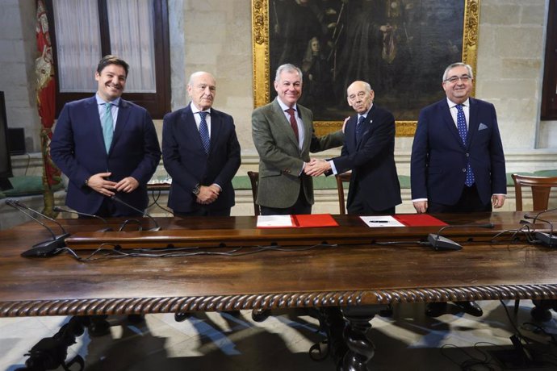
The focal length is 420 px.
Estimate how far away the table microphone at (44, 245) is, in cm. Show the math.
Edges: (5, 202), (65, 248)
Physical span parallel to the image plane ≈ 29.4 cm
Span in the image = √((65 - 5)² + (248 - 202)²) = 76 px
Depth = focal length · physical span / span in the image = 420 · 29.4 / 76 = 162.5 cm
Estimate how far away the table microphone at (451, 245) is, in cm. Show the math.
Edges: (425, 242), (494, 225)
Physical span parallel to the image plane ≈ 28.5 cm
Span in the image = √((494 - 425)² + (242 - 225)²) = 71 px
Depth = focal length · physical span / span in the image = 420 · 28.5 / 71 = 168.6 cm
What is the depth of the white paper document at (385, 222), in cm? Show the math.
Edges: (359, 216), (405, 225)
Physical span parallel to the image plane ≈ 23.0 cm
Span in the image = √((405 - 359)² + (225 - 216)²) = 47 px
Depth = focal length · physical span / span in the image = 420 · 23.0 / 47 = 205.5 cm
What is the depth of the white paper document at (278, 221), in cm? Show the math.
Edges: (256, 223), (294, 223)
Physical span parallel to the image plane ≈ 19.3 cm
Span in the image = 294 - 256 = 38 px
Depth = focal length · physical span / span in the image = 420 · 19.3 / 38 = 213.3 cm
